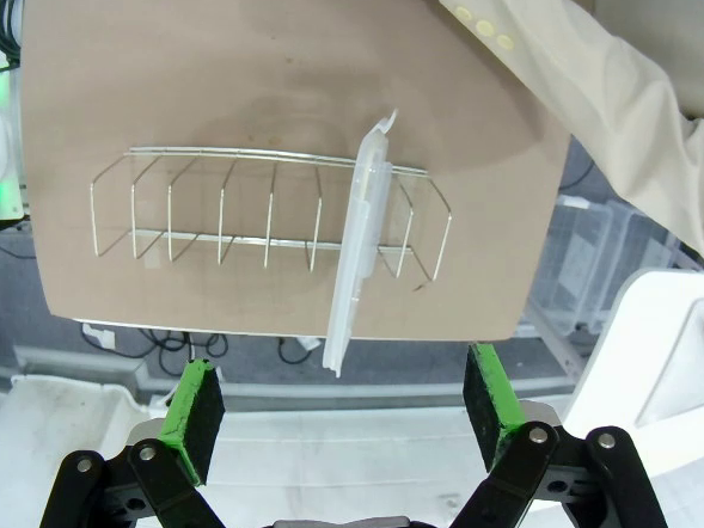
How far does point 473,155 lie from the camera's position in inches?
16.92

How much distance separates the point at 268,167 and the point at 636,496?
0.401 m

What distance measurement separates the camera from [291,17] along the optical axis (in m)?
0.356

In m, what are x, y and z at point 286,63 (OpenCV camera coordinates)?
(-0.062, -0.188, 0.375)

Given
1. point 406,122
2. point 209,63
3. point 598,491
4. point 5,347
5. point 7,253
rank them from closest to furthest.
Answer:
point 598,491 → point 209,63 → point 406,122 → point 7,253 → point 5,347

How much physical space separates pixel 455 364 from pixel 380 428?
415 millimetres

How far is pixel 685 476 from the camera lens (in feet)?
4.302

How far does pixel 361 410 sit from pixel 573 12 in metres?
1.689

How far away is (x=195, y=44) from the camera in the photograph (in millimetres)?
356

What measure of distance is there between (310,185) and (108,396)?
1.486 m

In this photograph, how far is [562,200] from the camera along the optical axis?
4.526 ft

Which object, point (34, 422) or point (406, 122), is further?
point (34, 422)

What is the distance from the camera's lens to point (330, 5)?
35.5 centimetres

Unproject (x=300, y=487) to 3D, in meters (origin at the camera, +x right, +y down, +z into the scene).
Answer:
(-0.182, 0.785, 1.378)

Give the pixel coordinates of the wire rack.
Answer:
(244, 206)

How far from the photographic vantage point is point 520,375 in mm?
1829

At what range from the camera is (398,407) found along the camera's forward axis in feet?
5.819

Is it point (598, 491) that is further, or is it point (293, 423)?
point (293, 423)
